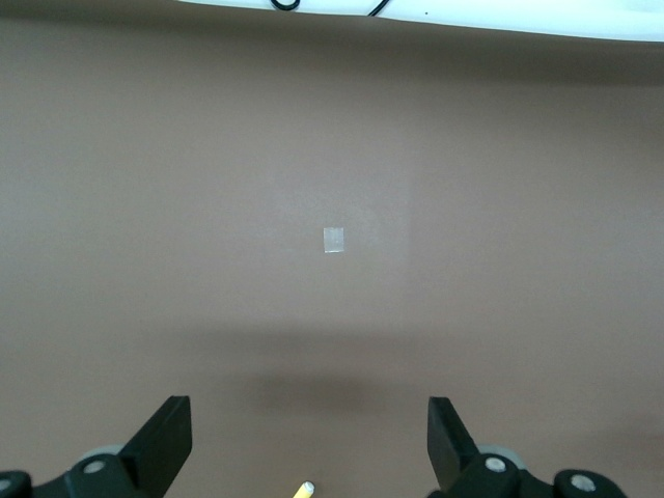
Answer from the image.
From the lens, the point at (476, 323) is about 49 centimetres away.
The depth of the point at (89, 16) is 49 centimetres.
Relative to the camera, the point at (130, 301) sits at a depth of 48 centimetres.
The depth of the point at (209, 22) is 49 centimetres.
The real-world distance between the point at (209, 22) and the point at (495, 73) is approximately 36 centimetres.
